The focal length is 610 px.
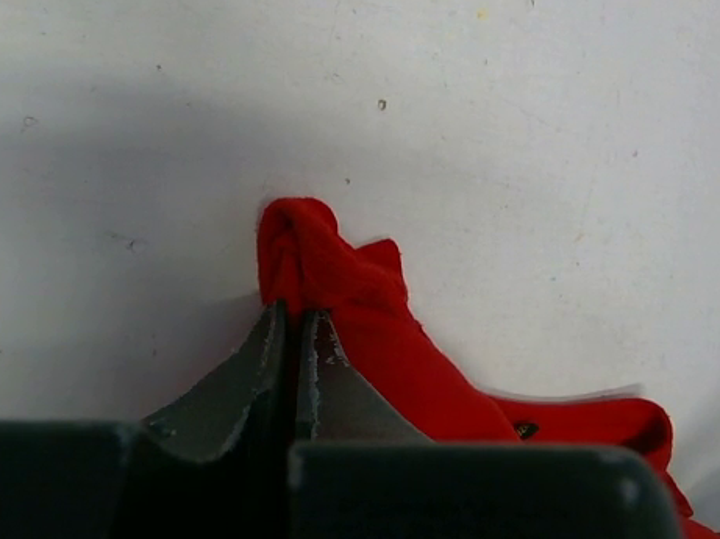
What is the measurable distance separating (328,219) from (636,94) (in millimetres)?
140

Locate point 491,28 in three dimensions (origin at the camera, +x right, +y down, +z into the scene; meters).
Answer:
(0.039, -0.072, 0.182)

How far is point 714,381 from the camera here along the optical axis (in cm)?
32.6

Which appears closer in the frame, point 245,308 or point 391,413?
point 391,413

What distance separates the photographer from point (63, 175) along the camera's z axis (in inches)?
4.89

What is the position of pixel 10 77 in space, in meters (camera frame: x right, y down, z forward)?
(-0.069, -0.038, 0.114)

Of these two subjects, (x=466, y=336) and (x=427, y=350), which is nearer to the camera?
(x=427, y=350)

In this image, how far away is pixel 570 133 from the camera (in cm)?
21.5

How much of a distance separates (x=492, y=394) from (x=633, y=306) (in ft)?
0.275

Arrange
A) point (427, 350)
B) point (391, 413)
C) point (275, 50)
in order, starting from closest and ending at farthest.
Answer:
1. point (391, 413)
2. point (275, 50)
3. point (427, 350)

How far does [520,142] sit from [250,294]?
10.4cm

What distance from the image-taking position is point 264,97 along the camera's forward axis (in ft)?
0.480

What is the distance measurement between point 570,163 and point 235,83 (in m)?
0.130

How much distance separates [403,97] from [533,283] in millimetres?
89

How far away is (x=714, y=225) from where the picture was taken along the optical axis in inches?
11.35

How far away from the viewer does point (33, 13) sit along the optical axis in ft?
0.373

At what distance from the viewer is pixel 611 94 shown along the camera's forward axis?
0.223 meters

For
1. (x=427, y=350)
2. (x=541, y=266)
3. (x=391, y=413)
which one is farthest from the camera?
(x=541, y=266)

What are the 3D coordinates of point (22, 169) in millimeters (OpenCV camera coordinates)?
(-69, -20, 119)

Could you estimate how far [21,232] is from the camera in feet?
0.400

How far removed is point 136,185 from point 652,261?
218mm

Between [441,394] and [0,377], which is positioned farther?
[441,394]

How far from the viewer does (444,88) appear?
0.583 ft
